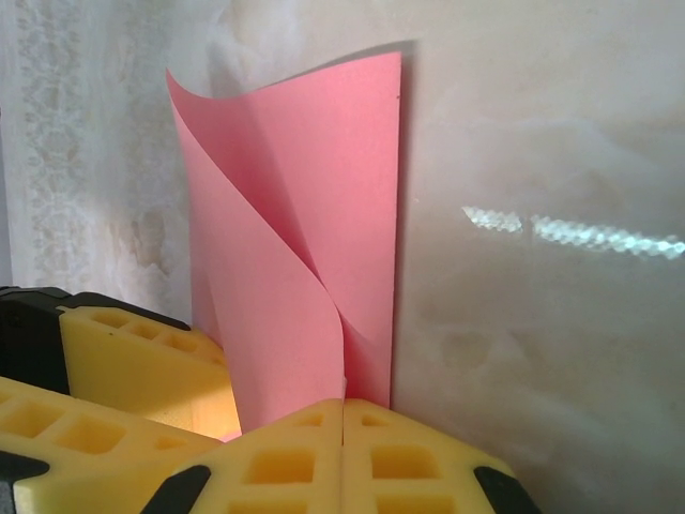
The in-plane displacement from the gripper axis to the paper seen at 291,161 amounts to 13 mm left and 50 mm up.
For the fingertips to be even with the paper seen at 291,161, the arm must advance 35 mm.
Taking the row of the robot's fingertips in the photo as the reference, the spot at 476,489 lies below it.
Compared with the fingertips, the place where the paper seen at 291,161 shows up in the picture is higher.
